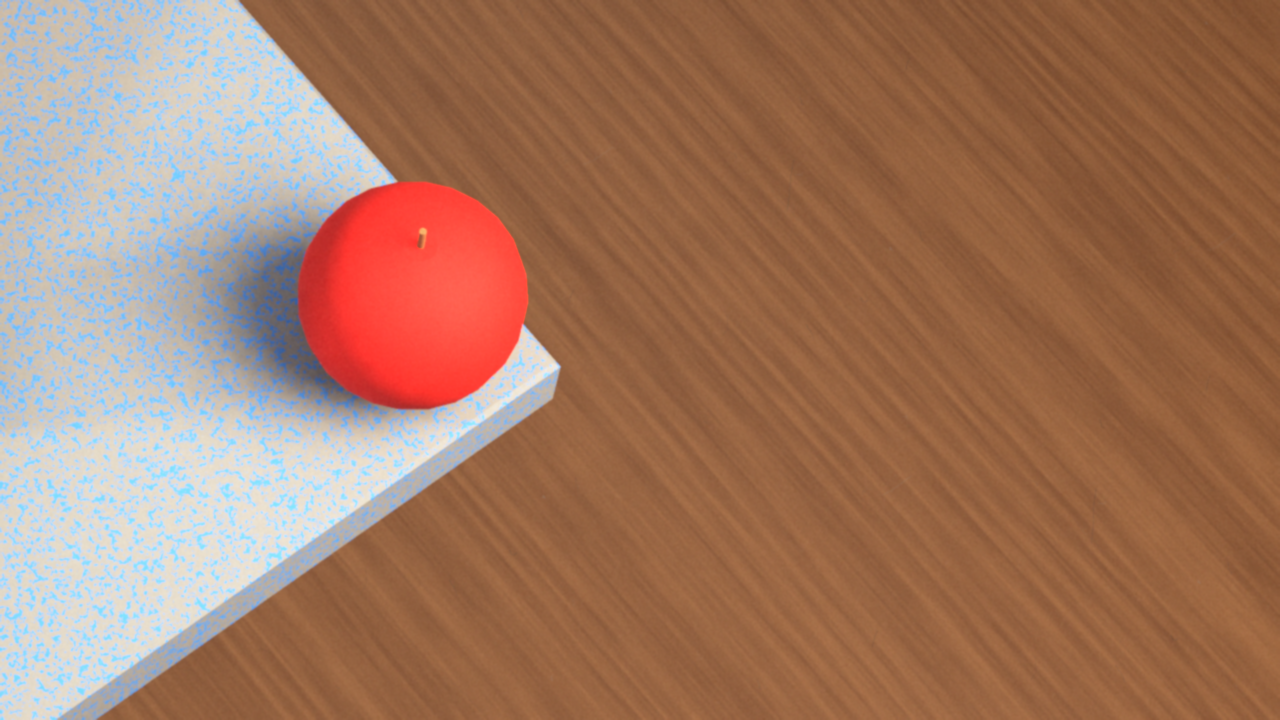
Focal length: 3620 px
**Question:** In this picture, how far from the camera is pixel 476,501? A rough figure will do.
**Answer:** Relative to the camera, pixel 476,501 sits at a depth of 8 ft.

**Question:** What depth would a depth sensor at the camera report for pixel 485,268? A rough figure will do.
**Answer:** The camera sees pixel 485,268 at a depth of 4 ft.

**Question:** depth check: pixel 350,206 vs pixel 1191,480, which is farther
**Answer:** Of the pair pixel 350,206 and pixel 1191,480, the one farther out is pixel 1191,480.

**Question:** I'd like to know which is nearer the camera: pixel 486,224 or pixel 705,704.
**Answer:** Between pixel 486,224 and pixel 705,704, the lens is nearest to pixel 486,224.

